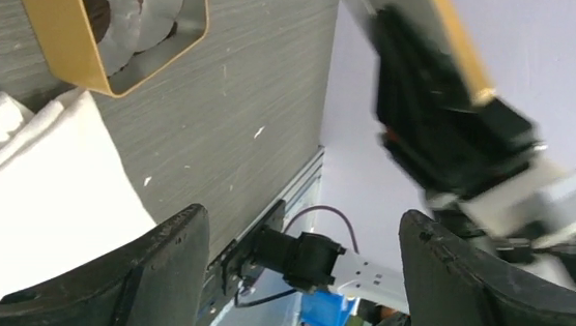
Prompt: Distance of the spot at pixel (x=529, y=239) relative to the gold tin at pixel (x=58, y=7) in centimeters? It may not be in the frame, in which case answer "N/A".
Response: 28.5 centimetres

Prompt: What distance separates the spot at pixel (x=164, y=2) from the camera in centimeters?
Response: 35.5 centimetres

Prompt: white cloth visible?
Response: yep

